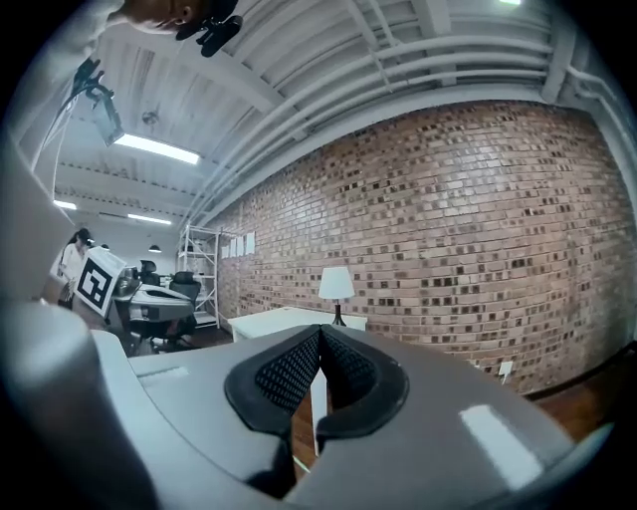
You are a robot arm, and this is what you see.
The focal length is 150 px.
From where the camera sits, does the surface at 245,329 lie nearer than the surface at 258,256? yes
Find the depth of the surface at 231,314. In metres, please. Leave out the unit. 2.11
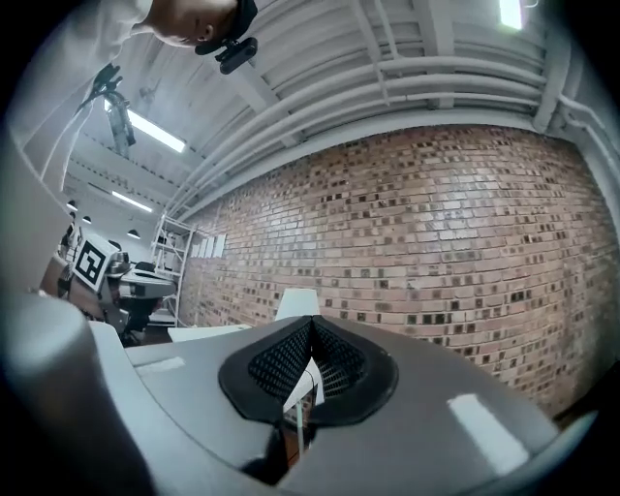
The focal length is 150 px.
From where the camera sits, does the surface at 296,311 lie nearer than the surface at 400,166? yes
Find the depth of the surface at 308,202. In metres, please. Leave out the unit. 1.14
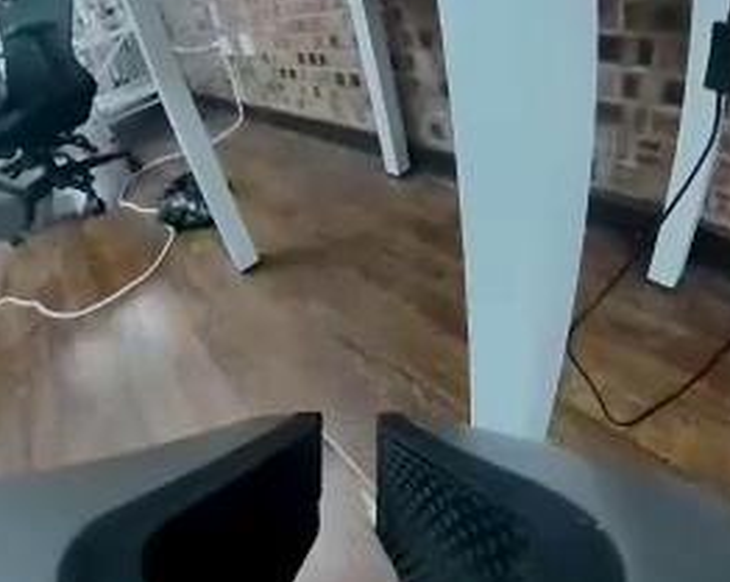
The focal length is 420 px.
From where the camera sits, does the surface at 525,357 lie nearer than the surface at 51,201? yes
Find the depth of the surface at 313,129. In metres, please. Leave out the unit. 1.48
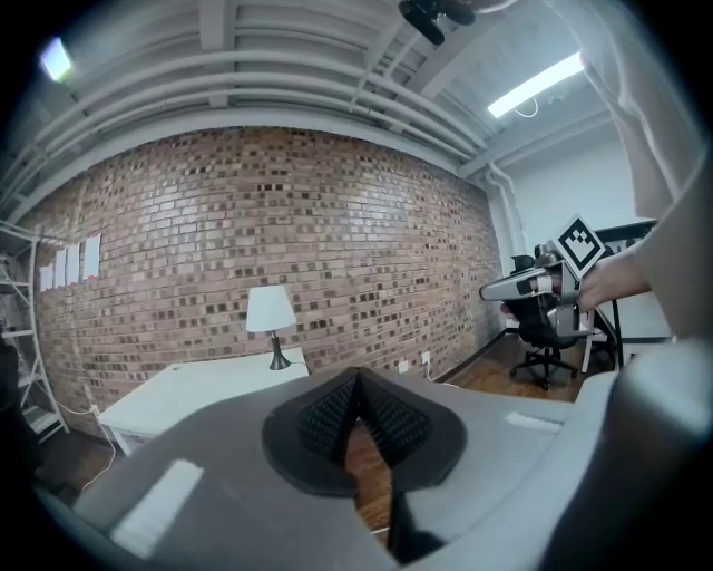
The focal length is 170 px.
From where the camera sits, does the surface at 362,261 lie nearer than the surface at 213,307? no
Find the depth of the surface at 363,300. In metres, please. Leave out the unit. 1.14
